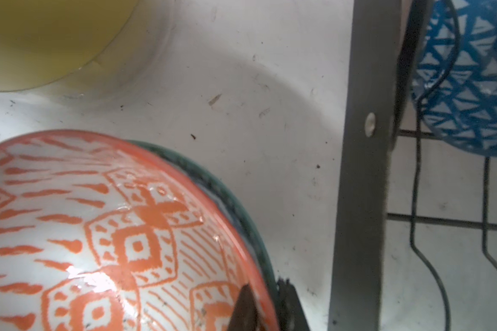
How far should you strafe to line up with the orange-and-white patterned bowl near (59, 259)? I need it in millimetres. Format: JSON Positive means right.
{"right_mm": -82}
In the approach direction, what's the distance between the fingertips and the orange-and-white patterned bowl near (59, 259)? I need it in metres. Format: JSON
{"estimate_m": 0.022}
